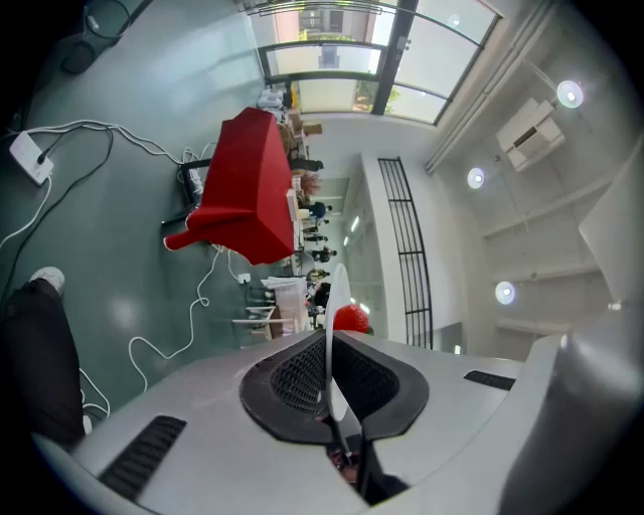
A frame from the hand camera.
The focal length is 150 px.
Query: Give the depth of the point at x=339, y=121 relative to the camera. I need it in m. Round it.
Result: 2.9 meters.
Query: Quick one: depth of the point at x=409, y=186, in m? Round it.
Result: 3.9 meters.
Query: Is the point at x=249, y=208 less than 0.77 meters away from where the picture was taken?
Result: Yes.
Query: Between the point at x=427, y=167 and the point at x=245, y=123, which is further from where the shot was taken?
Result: The point at x=427, y=167.
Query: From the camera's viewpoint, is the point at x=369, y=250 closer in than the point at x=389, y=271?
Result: No.
